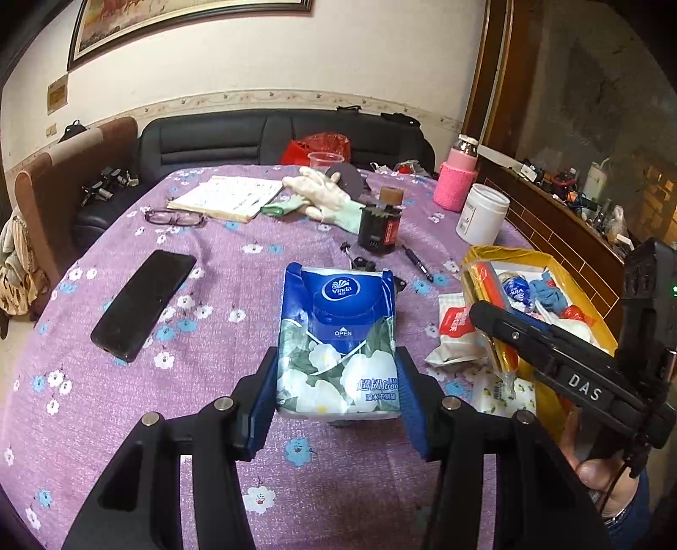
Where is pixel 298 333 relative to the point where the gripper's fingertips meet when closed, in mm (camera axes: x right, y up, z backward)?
(-17, 14, 20)

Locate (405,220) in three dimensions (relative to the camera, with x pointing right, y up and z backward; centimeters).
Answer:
(13.0, 12.3, -47.7)

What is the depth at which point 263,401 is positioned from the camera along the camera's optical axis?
83 mm

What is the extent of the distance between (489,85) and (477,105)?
7.01 inches

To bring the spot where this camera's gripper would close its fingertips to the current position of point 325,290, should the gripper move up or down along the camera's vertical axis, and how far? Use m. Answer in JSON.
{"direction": "up", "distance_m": 0.032}

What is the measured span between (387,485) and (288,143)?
1.470 m

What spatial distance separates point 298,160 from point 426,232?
2.986 feet

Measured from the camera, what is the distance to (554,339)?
0.103 m

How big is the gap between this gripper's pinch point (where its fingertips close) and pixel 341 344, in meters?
0.025

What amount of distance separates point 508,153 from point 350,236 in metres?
1.485

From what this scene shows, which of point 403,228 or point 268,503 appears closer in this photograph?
point 268,503

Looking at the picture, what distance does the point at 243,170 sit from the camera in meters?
0.583

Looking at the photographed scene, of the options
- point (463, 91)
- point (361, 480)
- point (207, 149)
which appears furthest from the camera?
point (463, 91)

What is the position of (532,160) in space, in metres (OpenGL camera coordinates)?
(1.106, 0.705, -1.046)

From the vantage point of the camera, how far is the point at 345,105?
4.577 feet

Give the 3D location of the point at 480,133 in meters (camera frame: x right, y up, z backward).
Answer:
(0.930, 0.981, -1.294)

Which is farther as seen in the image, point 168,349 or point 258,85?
point 258,85

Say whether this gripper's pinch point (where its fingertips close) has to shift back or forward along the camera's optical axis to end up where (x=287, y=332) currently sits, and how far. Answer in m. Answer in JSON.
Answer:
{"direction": "back", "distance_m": 0.020}

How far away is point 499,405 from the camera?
0.619 ft

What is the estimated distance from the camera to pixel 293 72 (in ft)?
3.938

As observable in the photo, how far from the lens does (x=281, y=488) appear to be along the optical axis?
14.3 cm

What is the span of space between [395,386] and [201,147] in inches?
62.81

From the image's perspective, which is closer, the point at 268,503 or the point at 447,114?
the point at 268,503

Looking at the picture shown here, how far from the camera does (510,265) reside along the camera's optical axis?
0.395 m

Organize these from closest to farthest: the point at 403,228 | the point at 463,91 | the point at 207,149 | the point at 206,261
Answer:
the point at 206,261
the point at 403,228
the point at 207,149
the point at 463,91

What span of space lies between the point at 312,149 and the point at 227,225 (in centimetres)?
94.0

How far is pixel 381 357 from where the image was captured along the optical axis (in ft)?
0.349
